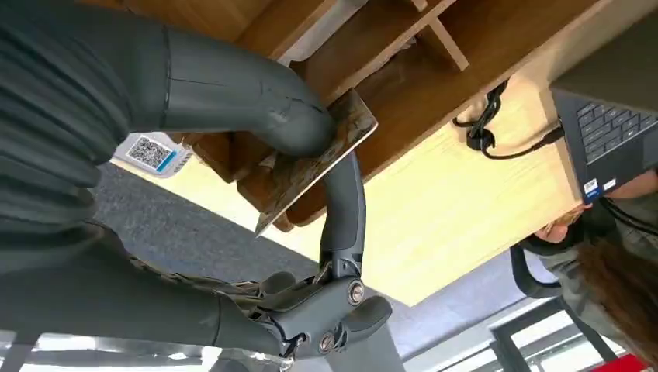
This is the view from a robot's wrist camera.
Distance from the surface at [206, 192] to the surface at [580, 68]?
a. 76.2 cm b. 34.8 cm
b
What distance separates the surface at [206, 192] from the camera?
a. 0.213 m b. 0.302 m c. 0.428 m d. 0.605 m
b
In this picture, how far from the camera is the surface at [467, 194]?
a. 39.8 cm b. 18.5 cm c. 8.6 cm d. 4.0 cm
a
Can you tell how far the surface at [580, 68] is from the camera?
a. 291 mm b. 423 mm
a
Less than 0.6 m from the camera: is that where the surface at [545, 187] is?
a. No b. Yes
b
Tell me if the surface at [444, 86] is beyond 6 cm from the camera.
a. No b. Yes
b
